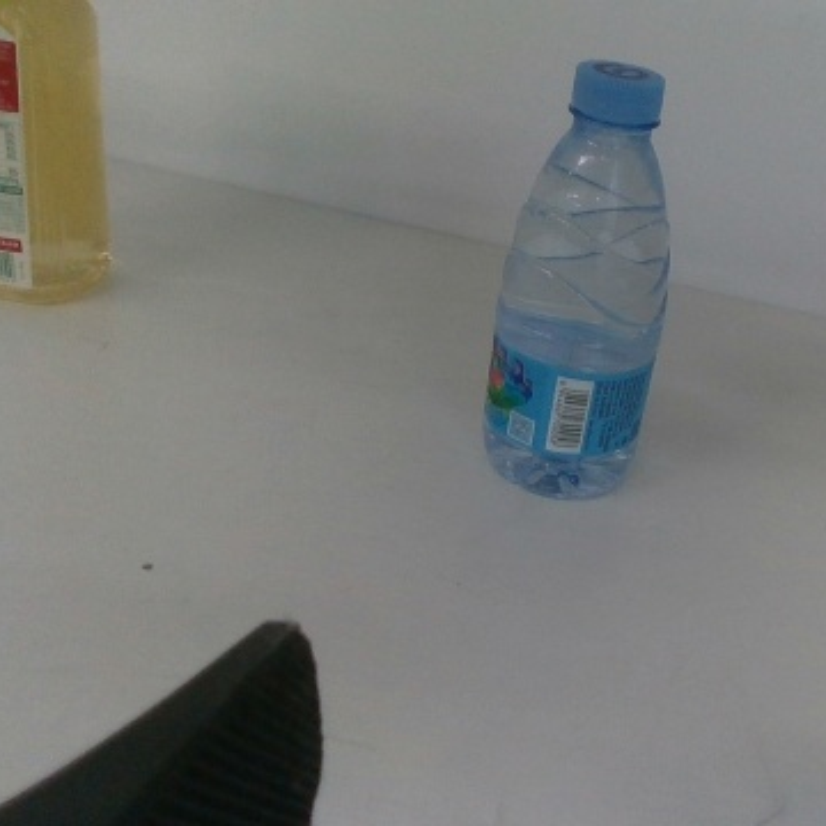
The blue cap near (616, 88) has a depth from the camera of 35 centimetres.
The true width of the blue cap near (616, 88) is 3 centimetres.
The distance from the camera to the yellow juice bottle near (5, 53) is 42 centimetres.
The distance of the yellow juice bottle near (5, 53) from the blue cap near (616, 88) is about 25 centimetres.
